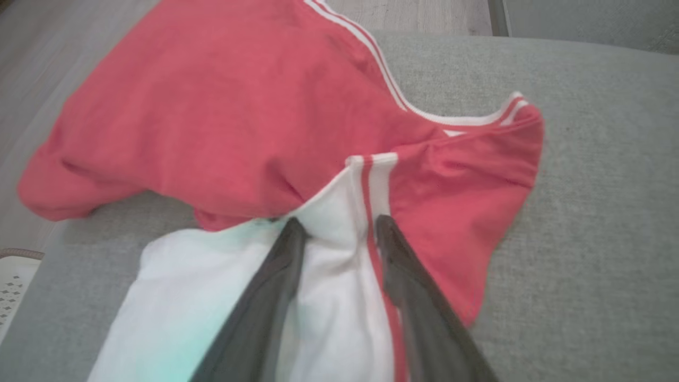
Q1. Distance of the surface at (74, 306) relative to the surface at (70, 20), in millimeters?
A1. 1330 mm.

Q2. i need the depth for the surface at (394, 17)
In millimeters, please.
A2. 729 mm.

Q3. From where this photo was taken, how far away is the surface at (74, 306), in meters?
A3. 0.125 m.

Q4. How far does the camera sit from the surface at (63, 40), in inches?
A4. 32.3 in.

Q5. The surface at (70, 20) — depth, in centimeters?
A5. 86.5 cm.

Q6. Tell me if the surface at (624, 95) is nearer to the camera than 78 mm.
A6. No.

